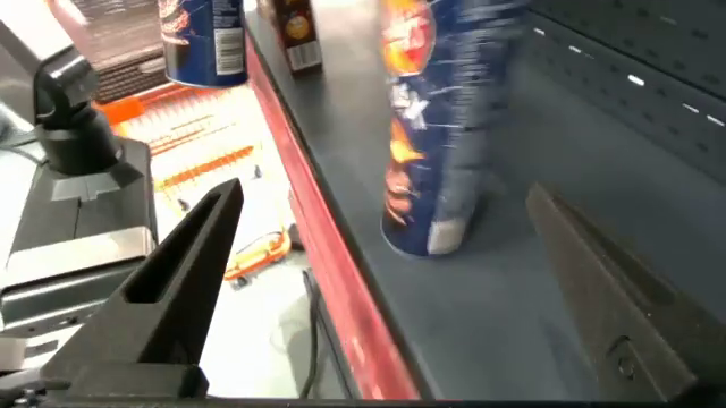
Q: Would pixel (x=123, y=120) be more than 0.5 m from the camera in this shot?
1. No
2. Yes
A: 2.
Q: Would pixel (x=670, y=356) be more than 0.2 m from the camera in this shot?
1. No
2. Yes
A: 1.
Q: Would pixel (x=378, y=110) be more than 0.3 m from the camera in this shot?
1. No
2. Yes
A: 2.
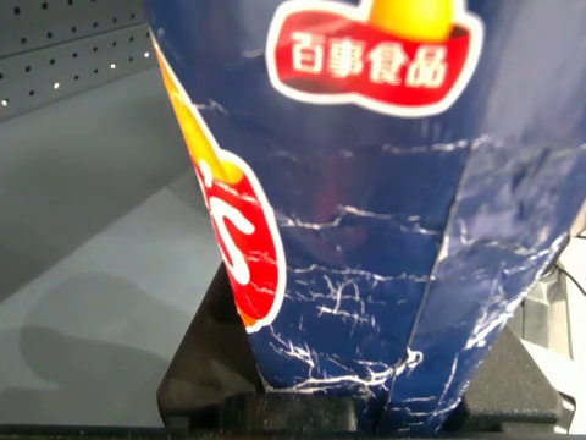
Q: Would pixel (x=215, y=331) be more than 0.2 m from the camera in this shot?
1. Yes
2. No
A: 2.
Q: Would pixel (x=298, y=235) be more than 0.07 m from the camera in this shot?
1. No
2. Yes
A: 1.
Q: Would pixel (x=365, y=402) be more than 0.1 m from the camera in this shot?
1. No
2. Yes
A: 1.
